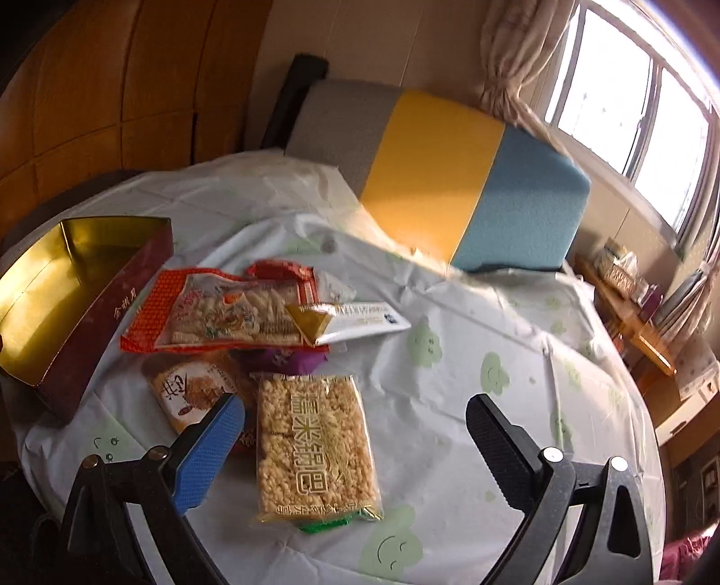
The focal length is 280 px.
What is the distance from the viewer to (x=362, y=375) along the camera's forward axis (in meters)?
0.258

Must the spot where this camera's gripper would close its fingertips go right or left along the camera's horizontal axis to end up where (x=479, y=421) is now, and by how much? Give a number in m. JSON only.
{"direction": "right", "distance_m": 0.047}

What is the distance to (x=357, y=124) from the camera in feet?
2.654

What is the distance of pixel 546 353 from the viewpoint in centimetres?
35.3

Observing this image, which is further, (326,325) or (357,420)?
(326,325)

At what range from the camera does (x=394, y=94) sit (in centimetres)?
72.8

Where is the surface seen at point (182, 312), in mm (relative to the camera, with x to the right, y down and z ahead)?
(-161, -2, 225)

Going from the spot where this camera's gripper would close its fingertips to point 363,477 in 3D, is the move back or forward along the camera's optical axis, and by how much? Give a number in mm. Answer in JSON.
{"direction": "forward", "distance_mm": 22}

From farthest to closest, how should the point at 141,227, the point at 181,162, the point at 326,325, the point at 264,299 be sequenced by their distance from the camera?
the point at 181,162 → the point at 141,227 → the point at 264,299 → the point at 326,325

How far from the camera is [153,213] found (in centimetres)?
39.0

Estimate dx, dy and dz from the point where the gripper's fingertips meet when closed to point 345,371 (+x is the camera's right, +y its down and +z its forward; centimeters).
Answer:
(-0.9, 1.7, 12.7)

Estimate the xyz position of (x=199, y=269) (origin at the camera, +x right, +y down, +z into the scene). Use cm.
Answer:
(-18.3, -5.3, 28.8)

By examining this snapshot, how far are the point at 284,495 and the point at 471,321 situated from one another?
322 millimetres

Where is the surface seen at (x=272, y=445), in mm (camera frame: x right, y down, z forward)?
(-51, 82, 154)

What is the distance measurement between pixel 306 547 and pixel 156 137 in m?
1.334

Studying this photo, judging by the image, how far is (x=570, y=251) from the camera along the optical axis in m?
0.939

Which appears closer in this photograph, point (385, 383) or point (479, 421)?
point (479, 421)

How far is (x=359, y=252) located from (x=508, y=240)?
2.108ft

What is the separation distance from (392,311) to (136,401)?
290 millimetres

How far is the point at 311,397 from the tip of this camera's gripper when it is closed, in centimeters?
6.6

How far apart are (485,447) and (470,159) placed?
2.968 feet

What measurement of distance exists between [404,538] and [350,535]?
41 mm

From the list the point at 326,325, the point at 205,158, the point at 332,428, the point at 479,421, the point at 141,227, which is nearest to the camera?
the point at 479,421

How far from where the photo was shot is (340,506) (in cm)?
13.2

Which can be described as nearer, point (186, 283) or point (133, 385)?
point (133, 385)

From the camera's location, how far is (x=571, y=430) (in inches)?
10.01

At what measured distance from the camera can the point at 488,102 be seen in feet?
2.239
